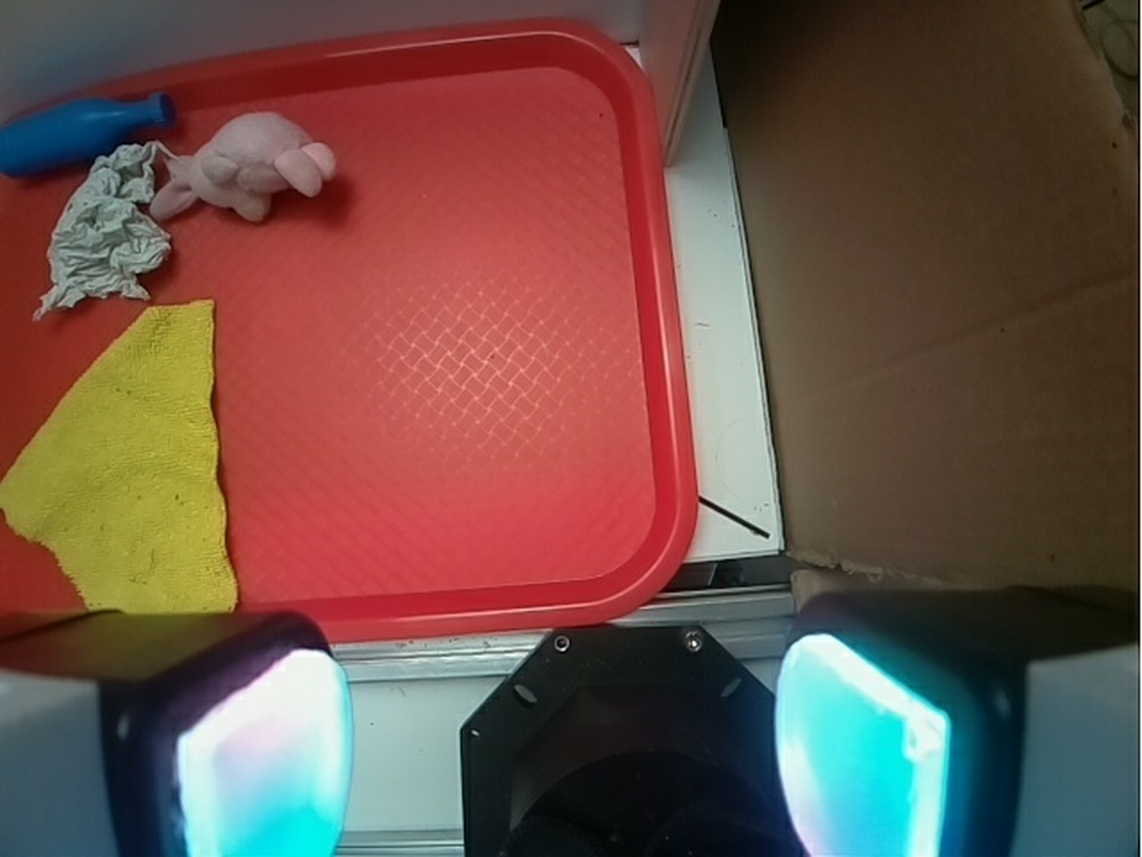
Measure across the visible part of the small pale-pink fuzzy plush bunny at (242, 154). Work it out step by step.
Physical size ≈ 4.8 cm
Edge pixels: (242, 115), (242, 216)
Size in pixels = 216 - 115 = 101 px
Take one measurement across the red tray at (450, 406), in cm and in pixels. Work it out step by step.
Physical size ≈ 23.2 cm
Edge pixels: (217, 365), (675, 303)
Size in pixels = sqrt((675 - 217)^2 + (365 - 303)^2) = 462 px
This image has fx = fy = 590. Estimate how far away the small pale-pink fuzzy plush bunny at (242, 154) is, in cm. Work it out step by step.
Distance = focal length * physical size / size in pixels = 590 * 4.8 / 101 = 28.0 cm
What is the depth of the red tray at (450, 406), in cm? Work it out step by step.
Distance = focal length * physical size / size in pixels = 590 * 23.2 / 462 = 29.6 cm
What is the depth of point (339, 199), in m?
0.302
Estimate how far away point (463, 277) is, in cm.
29.6
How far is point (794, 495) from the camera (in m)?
0.264
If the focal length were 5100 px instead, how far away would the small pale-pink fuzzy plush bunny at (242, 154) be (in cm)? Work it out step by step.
Distance = focal length * physical size / size in pixels = 5100 * 4.8 / 101 = 242.4 cm
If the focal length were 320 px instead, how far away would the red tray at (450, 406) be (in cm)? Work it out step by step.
Distance = focal length * physical size / size in pixels = 320 * 23.2 / 462 = 16.1 cm
